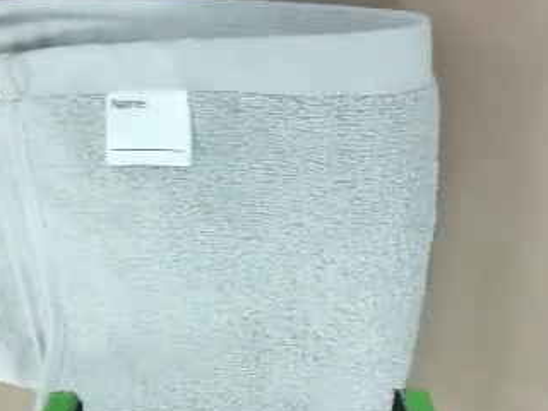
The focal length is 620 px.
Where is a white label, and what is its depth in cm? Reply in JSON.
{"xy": [148, 122], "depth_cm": 21.1}
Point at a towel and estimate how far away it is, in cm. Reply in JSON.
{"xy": [220, 283], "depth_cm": 23.0}
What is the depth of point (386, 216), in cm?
20.1
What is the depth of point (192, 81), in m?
0.200
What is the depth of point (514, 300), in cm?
22.9
